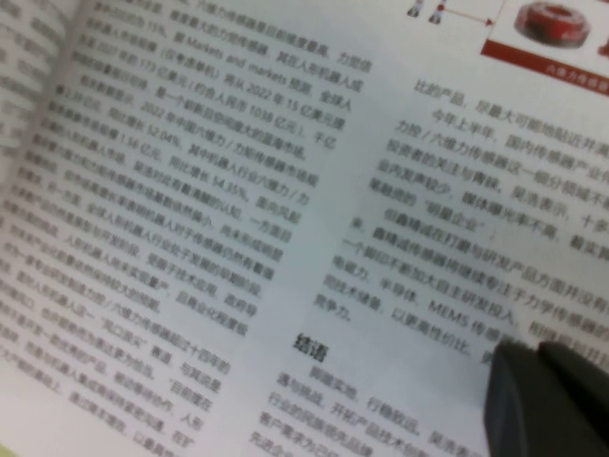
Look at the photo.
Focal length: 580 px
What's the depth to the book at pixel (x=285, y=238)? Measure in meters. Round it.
~0.14 m
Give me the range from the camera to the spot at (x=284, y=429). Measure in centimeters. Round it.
~14 cm
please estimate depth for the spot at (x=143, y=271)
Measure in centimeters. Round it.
~15 cm
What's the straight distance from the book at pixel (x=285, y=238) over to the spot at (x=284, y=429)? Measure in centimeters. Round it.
~5 cm
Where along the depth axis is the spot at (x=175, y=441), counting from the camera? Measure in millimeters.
~145 mm
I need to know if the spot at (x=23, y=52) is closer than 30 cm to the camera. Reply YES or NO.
YES
